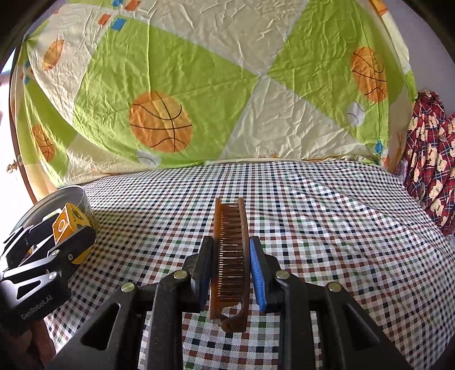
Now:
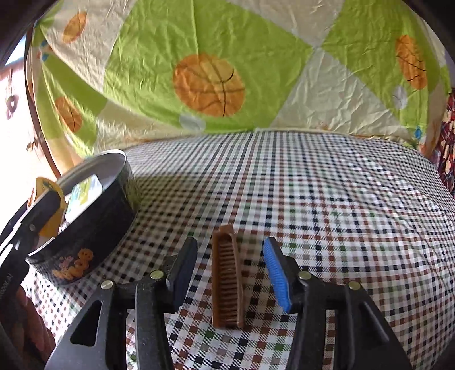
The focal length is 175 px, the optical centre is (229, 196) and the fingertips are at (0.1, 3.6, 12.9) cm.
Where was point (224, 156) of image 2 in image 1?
[171, 192]
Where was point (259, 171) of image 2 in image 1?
[197, 206]
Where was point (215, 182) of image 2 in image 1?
[157, 218]
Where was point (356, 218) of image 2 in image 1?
[286, 249]
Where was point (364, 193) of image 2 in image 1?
[302, 221]
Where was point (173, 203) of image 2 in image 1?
[121, 237]
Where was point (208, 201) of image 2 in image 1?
[148, 236]
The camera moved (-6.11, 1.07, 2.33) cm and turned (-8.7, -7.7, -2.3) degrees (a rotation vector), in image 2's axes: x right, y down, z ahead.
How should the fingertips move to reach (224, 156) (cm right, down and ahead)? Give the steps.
Same point in image 1: (171, 192)
Lens distortion: too large to triangulate
Depth by eye: about 32.7 cm
Right of the camera = (x - centre x) * depth / focal length = (224 - 229) * 32.7 / 175 = -0.9 cm
Down from the camera = (y - centre y) * depth / focal length = (156 - 196) * 32.7 / 175 = -7.5 cm
From the fingertips = (right, down, depth) - fingertips = (-0.9, -7.5, 32.7) - (0.1, 3.6, 12.9) = (-1.0, -11.1, 19.8) cm
Is that point where the fingertips would close? no
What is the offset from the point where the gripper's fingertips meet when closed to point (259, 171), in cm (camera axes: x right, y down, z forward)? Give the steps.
Same point in image 1: (197, 206)
Lens distortion: small
Without the rotation = (197, 206) rotated by (8.7, 7.7, 2.3) degrees = (221, 179)
Parallax in x = 221 - 259 = -38 px
Pixels from centre = 221 - 229 = -8 px
Depth = (focal length * move right - pixels from centre * move ahead) / parallax = (175 * (-6.11) - (-8) * 2.33) / (-38) = (-1069.25 - (-18.64)) / (-38) = -1050.61 / (-38) = 27.6 cm
Right of the camera = (x - centre x) * depth / focal length = (259 - 229) * 27.6 / 175 = 4.7 cm
Down from the camera = (y - centre y) * depth / focal length = (171 - 196) * 27.6 / 175 = -3.9 cm
From the fingertips = (right, down, depth) - fingertips = (4.7, -3.9, 27.6) - (0.1, 3.6, 12.9) = (4.6, -7.5, 14.7) cm
Is that point where the fingertips would close? no
